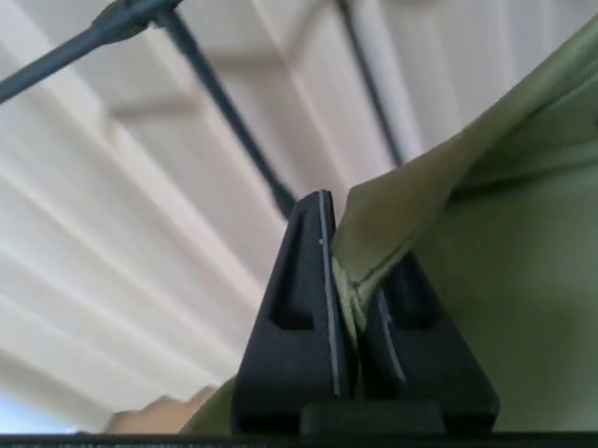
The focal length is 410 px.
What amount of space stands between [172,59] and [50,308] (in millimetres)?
781

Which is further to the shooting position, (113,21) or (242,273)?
(242,273)

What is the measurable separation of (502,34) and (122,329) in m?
1.115

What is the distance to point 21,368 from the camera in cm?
130.0

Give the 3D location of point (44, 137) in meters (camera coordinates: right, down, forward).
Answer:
(-0.429, -0.146, 0.687)

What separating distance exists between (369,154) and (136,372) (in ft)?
3.458

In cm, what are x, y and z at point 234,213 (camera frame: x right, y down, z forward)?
(-13.4, -2.3, 84.5)

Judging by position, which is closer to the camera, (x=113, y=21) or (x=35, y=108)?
(x=113, y=21)

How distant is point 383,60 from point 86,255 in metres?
0.746

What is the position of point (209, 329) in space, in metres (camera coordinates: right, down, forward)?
(-0.243, 0.285, 1.104)

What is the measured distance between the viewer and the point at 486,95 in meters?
0.687

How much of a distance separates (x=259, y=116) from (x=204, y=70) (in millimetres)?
184

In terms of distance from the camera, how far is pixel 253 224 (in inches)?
34.97

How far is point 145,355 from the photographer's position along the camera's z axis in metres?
1.230

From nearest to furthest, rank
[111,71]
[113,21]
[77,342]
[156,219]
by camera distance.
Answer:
[113,21] → [111,71] → [156,219] → [77,342]

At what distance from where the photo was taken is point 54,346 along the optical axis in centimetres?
120.7

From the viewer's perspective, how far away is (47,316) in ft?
3.574

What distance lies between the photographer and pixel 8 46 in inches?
23.16

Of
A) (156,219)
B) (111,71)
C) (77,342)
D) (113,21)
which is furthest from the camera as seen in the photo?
(77,342)

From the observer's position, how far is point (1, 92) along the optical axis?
0.534 meters

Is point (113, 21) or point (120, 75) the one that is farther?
point (120, 75)

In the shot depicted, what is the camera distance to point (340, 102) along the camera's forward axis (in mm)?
687

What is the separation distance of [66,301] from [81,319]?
79mm
